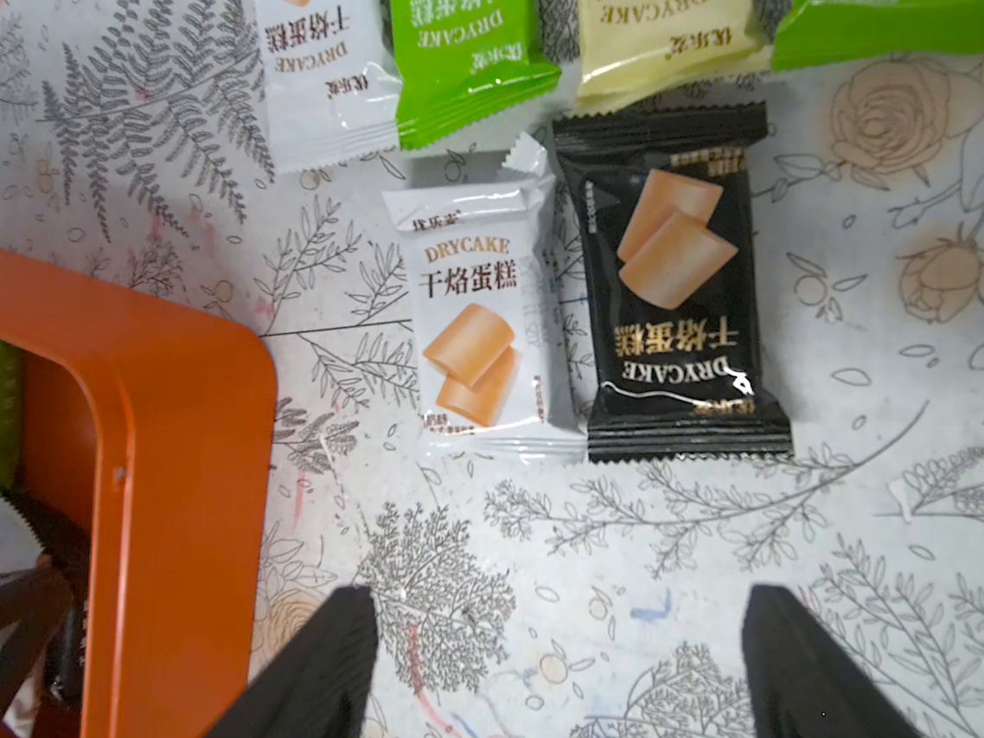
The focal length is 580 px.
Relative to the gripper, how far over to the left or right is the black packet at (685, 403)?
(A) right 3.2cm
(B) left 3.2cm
A
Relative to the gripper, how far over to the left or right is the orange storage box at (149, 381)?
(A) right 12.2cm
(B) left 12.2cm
B
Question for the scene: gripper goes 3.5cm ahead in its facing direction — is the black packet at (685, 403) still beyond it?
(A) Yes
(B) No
A
